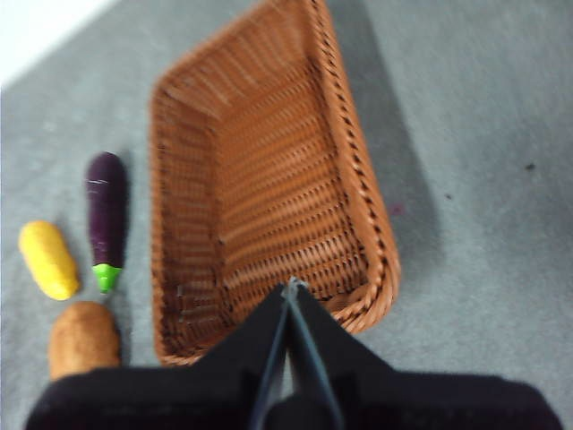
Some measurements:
Would turning the camera right swing it away from or toward the corn cob? away from
Turning the picture 90 degrees clockwise into portrait, which half would hold the corn cob, the top or bottom? top
